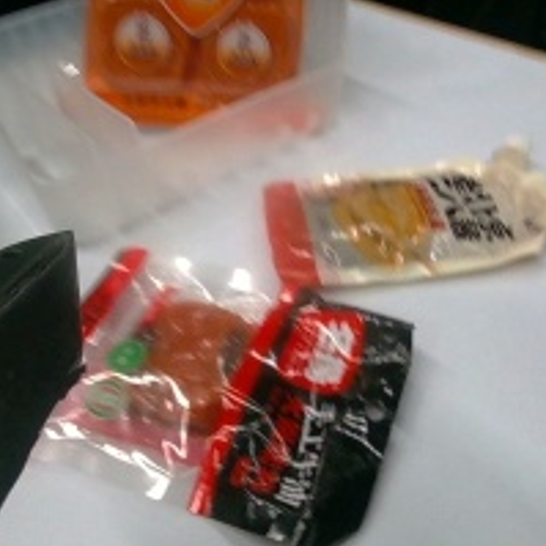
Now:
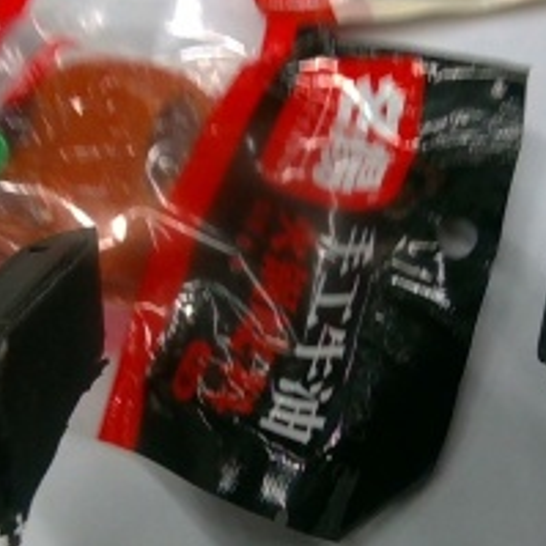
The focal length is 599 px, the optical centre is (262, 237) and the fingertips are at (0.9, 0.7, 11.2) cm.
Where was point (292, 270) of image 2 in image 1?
[291, 423]
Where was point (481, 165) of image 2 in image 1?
[388, 374]
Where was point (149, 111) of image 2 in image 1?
[219, 334]
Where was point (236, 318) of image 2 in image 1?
[263, 447]
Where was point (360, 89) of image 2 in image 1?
[330, 327]
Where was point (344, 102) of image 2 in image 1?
[321, 334]
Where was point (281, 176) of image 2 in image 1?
[288, 373]
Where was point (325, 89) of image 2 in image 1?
[311, 326]
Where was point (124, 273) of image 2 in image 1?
[205, 421]
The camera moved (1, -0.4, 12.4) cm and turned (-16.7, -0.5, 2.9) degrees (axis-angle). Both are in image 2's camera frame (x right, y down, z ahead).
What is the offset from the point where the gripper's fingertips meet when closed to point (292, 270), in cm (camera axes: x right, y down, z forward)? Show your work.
Match in image 1: (291, 423)
Lens distortion: small, but there's too little parallax to triangulate reliably
Depth ~ 11.9 cm
Right of the camera = (x - centre x) * depth / focal length = (292 - 262) * 11.9 / 599 = 0.6 cm
Down from the camera = (y - centre y) * depth / focal length = (270 - 237) * 11.9 / 599 = 0.7 cm
Offset = (right, down, depth) - fingertips = (0.6, 0.7, 11.9) - (0.9, 0.7, 11.2) = (-0.3, 0.0, 0.7) cm
Between the fingers? maybe
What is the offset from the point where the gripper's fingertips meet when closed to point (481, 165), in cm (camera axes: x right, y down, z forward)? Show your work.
Match in image 1: (388, 374)
Lens distortion: small
With the camera's turn undone = (388, 374) rotated by (16.7, 0.5, -2.9) degrees = (393, 191)
Shift in x = 393 - 481 = -88 px
Pixels from centre = 393 - 262 = 131 px
Depth = (focal length * move right - pixels from centre * move ahead) / shift = (599 * 1 - 131 * 12.4) / (-88) = (599 - 1624.4) / (-88) = -1025.4 / (-88) = 11.7 cm
Right of the camera = (x - centre x) * depth / focal length = (481 - 262) * 11.7 / 599 = 4.3 cm
Down from the camera = (y - centre y) * depth / focal length = (165 - 237) * 11.7 / 599 = -1.4 cm
Offset = (right, down, depth) - fingertips = (4.3, -1.4, 11.7) - (0.9, 0.7, 11.2) = (3.4, -2.1, 0.5) cm
Between the fingers? no
